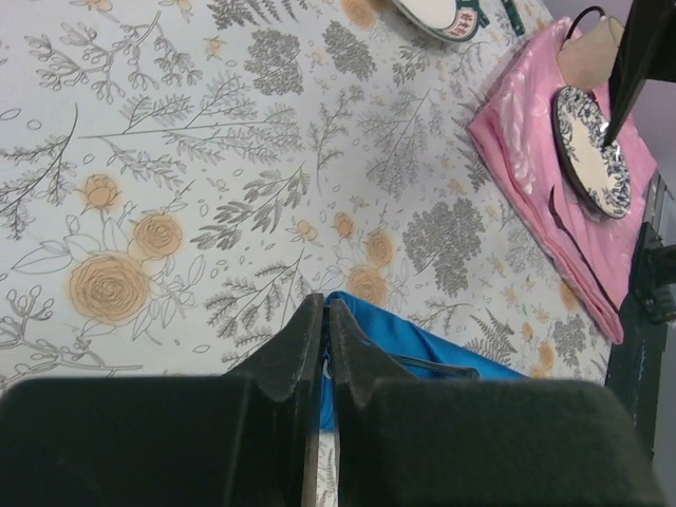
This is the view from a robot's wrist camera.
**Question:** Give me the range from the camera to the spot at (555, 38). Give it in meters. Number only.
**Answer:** 0.665

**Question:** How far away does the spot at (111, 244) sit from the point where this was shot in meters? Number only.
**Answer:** 0.232

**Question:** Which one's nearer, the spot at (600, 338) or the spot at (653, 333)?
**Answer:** spot at (600, 338)

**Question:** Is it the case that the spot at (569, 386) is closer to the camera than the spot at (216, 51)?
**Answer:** Yes.

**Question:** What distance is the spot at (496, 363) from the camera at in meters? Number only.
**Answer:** 0.376

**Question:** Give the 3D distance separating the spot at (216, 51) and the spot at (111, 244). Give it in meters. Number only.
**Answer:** 0.168

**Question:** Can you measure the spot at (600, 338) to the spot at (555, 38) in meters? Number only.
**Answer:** 0.480

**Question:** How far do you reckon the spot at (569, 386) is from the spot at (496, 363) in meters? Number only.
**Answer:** 0.378

